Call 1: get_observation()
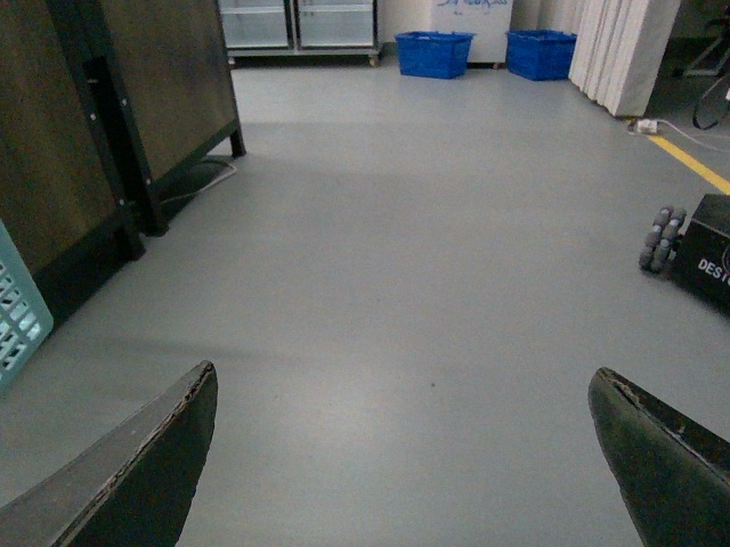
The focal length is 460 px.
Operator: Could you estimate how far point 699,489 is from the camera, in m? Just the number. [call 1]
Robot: 0.070
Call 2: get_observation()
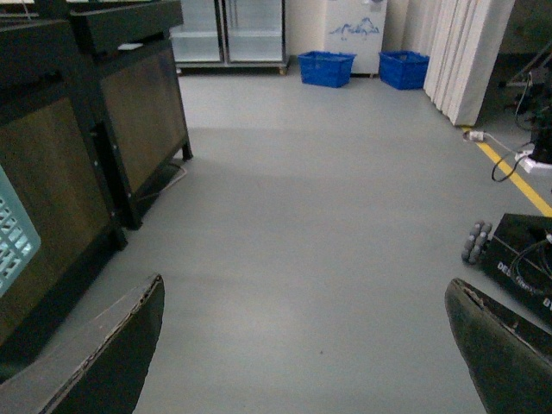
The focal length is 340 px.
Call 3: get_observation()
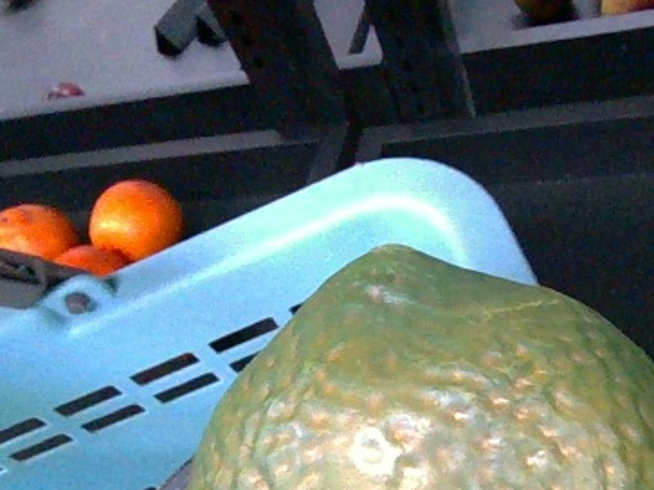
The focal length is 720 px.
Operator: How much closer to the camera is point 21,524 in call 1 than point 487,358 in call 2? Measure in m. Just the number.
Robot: 0.024
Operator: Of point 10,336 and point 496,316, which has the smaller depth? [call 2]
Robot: point 496,316
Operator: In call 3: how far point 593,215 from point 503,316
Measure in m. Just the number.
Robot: 0.594
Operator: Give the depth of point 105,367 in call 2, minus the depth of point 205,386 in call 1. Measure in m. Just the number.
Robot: -0.021
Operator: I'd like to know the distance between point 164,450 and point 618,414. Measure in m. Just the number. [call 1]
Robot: 0.084
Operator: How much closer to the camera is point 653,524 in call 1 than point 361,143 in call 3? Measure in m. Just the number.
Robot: 0.641
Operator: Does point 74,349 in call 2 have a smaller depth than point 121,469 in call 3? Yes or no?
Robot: Yes.
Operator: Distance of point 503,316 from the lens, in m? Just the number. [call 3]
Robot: 0.071
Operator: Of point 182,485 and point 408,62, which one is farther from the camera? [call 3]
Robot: point 408,62
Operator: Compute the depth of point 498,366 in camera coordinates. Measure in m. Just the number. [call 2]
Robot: 0.078
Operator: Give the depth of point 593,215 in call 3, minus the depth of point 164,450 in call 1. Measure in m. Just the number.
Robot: 0.546
